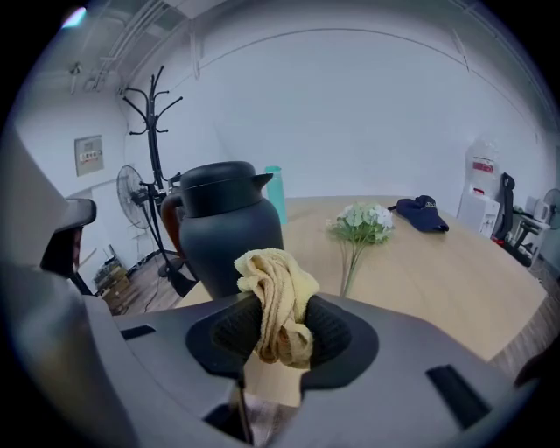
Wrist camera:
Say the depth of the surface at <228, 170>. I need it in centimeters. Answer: Looks like 11.7 centimeters.
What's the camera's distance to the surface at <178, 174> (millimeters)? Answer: The camera is 651 millimeters from the surface at <178, 174>.
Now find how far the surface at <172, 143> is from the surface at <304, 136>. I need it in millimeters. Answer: Just about 1404 millimeters.
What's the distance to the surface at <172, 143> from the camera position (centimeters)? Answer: 107.5 centimeters or so.
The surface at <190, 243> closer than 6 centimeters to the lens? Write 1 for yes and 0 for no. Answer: 0
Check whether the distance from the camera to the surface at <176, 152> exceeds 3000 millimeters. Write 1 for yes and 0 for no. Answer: 0
